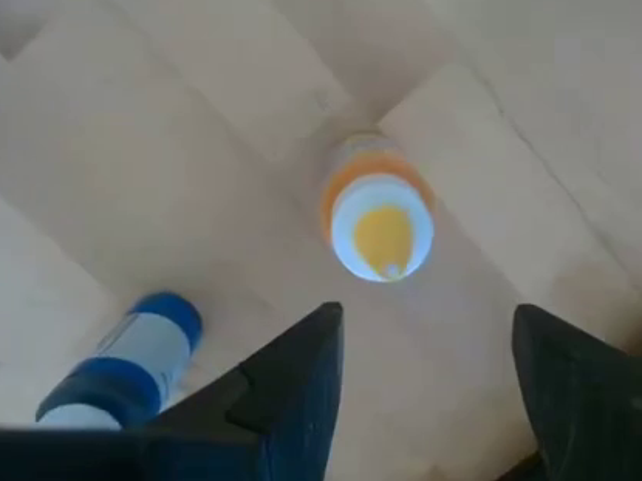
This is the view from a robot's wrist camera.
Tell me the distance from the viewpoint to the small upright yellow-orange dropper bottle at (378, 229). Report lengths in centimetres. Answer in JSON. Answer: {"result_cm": 12.7}
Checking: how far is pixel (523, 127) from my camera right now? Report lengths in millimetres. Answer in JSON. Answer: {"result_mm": 212}
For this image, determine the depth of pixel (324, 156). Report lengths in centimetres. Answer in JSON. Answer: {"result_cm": 22.2}
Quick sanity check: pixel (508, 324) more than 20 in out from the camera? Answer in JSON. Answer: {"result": false}
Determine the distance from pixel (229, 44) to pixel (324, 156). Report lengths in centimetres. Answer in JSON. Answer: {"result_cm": 5.9}
